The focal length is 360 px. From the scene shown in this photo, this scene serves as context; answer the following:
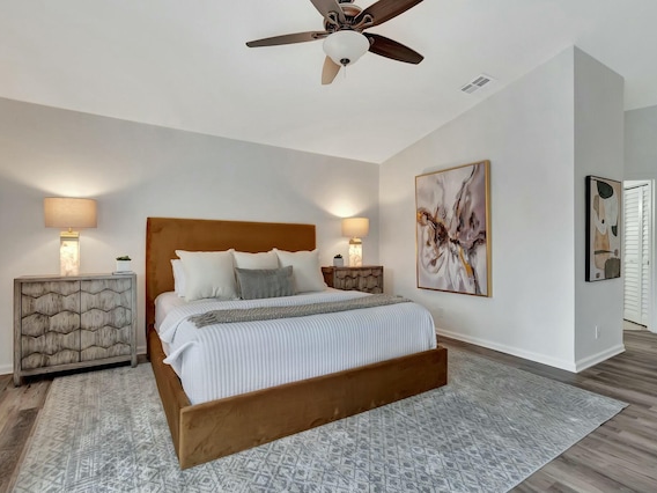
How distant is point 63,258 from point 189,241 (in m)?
1.17

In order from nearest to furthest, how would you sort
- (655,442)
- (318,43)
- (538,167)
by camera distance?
(655,442) < (318,43) < (538,167)

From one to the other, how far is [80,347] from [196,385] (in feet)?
6.26

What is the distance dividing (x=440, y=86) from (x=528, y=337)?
2.76 m

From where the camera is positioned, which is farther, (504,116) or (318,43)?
(504,116)

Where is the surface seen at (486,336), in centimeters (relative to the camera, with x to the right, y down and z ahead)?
(181, 103, 413)

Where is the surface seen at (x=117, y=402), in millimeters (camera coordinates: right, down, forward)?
(-1577, 1161, 2642)

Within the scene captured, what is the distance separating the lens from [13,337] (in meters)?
3.10

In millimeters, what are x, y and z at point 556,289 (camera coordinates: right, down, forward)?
(2192, 416, 3469)

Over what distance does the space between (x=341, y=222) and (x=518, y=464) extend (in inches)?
146

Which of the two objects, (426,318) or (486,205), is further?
(486,205)

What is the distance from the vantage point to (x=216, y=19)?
2.61 meters

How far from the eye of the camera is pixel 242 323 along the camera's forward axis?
7.23 ft

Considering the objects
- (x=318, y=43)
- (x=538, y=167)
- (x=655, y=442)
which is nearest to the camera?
(x=655, y=442)

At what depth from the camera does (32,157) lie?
331cm

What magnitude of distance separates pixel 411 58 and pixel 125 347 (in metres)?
3.47

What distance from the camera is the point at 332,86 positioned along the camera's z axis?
3562 mm

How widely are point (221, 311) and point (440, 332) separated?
3.21 m

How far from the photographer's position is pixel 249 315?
7.67 ft

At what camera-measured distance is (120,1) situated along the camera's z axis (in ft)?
7.86

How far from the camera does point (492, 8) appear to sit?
2.80 m

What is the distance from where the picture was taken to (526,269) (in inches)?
146

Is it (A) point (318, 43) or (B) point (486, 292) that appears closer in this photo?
(A) point (318, 43)
